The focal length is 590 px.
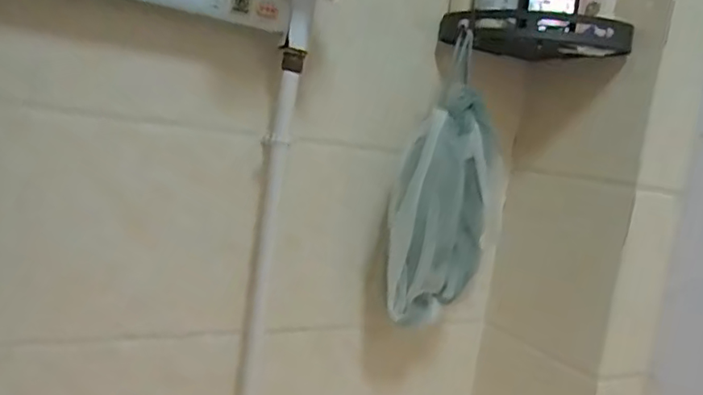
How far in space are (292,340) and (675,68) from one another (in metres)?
0.70

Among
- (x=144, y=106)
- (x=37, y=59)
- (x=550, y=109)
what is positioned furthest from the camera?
(x=550, y=109)

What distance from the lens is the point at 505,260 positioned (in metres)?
1.05

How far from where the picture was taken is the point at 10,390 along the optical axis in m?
0.79

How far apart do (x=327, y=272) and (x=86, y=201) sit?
36.4cm

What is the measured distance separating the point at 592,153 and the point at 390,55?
348 millimetres

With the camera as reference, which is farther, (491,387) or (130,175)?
(491,387)

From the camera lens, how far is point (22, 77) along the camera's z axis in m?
0.70

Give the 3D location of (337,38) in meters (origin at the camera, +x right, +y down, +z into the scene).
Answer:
(-0.020, -0.229, 0.852)

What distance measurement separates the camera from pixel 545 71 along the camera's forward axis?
1.05 m

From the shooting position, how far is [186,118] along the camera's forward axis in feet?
2.73

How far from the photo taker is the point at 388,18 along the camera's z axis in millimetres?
901

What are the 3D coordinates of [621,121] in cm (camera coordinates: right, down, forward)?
(40.8, -11.5, 89.5)

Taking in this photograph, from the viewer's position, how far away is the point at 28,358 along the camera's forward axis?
2.599ft

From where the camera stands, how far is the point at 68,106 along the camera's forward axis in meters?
0.75

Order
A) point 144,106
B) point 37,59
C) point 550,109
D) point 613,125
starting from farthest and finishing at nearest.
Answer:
point 550,109 > point 613,125 > point 144,106 > point 37,59

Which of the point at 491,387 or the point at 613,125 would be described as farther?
the point at 491,387

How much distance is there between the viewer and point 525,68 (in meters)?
1.06

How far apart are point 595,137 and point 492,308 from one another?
1.226 ft

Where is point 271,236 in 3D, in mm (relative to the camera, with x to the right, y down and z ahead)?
(-114, 56, 842)

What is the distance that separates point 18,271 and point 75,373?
18.1 cm

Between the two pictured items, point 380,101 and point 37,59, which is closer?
point 37,59

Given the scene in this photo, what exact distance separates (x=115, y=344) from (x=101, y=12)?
1.534 feet
